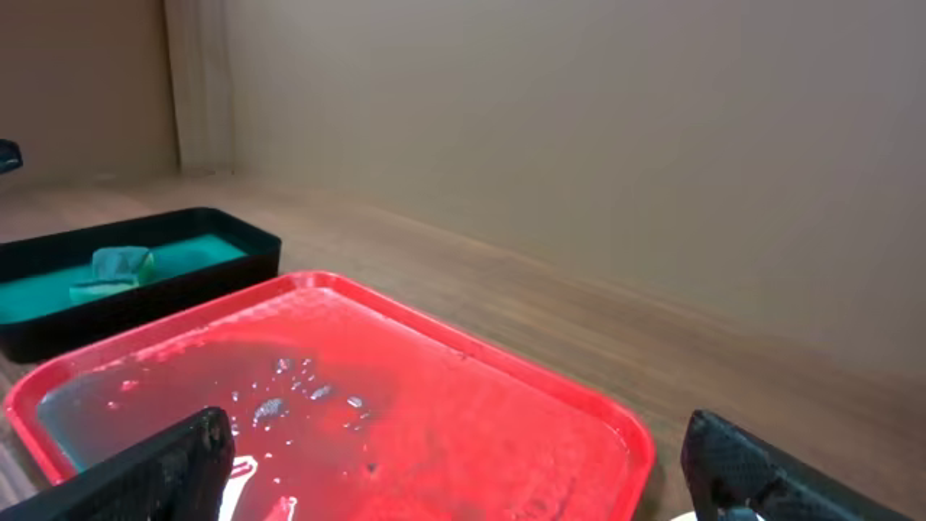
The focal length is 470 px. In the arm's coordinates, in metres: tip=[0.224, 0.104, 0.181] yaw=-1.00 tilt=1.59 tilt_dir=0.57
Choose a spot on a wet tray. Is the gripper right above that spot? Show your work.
Wet tray: pixel (400, 424)
Going straight down, the gripper lands: below the image
Offset right in the image ≈ -0.025 m
Offset up in the image ≈ 0.203 m
Image right, in the arm's axes = (cos(yaw), sin(yaw)) = (cos(-1.00), sin(-1.00)) = (0.540, -0.841)
Image up, in the arm's axes = (-sin(yaw), cos(yaw)) = (0.841, 0.540)
Move = offset right × image right + offset up × image up = -0.025 × (0.540, -0.841) + 0.203 × (0.841, 0.540) = (0.157, 0.131) m
Target = tip + move = (0.224, 0.104) + (0.157, 0.131) = (0.381, 0.235) m
Distance to move = √(0.157² + 0.131²) = 0.204 m
Lined up (within 0.02 m)? 0.204 ≥ 0.02, so no
